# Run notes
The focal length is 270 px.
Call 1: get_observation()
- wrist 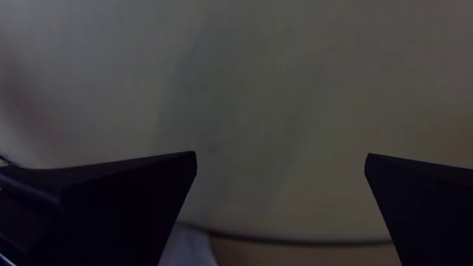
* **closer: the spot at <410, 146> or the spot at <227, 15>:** spot at <227, 15>
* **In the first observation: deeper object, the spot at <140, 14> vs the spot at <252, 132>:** spot at <252, 132>
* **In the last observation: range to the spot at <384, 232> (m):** 0.388
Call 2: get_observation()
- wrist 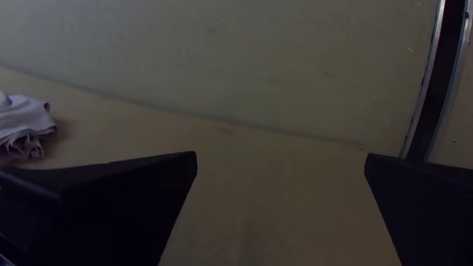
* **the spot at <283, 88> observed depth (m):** 0.549
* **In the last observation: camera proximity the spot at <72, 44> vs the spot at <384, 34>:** spot at <384, 34>
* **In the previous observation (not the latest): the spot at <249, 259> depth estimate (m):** 0.381
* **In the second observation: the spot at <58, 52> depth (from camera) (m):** 0.597
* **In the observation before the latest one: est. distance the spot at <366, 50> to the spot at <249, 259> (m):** 0.332
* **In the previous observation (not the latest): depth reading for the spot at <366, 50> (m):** 0.213
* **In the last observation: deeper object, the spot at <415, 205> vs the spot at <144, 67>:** spot at <144, 67>
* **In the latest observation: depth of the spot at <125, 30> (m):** 0.553
